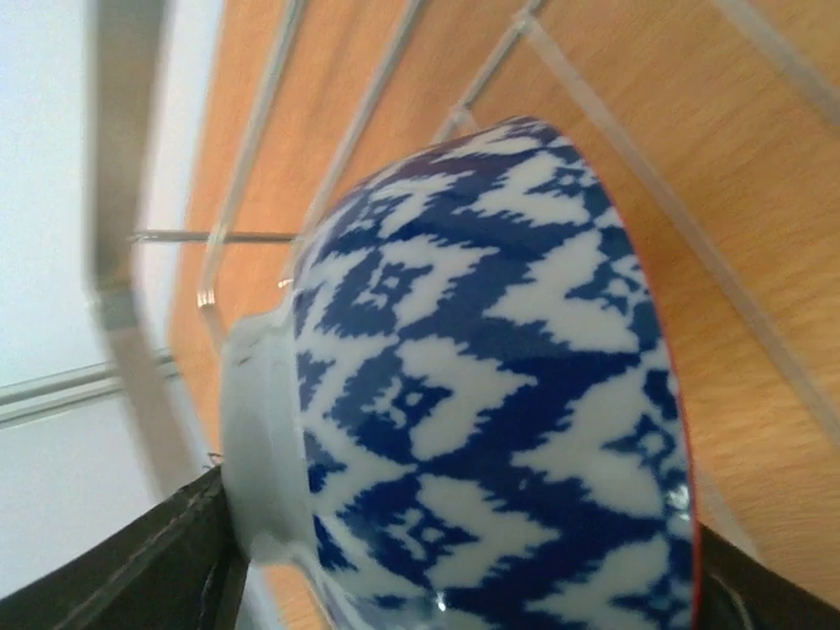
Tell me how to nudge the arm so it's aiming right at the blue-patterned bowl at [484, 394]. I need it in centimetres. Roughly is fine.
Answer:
right by 1; up by 4
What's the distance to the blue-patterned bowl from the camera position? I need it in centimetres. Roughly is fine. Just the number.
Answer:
6
